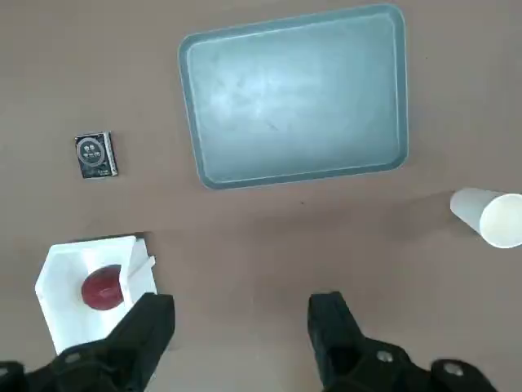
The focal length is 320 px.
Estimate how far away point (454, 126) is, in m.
0.507
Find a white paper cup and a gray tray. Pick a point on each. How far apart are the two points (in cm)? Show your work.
White paper cup: pixel (492, 212), depth ≈ 43.3 cm
Gray tray: pixel (298, 98), depth ≈ 51.0 cm
Difference across the image ≈ 31.8 cm
Depth difference = 51.0 - 43.3 = 7.7 cm
Total distance = √(difference across the image² + depth difference²) = √(31.8² + 7.7²) = 32.7 cm
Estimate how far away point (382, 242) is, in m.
0.560
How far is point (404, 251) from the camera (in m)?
0.562
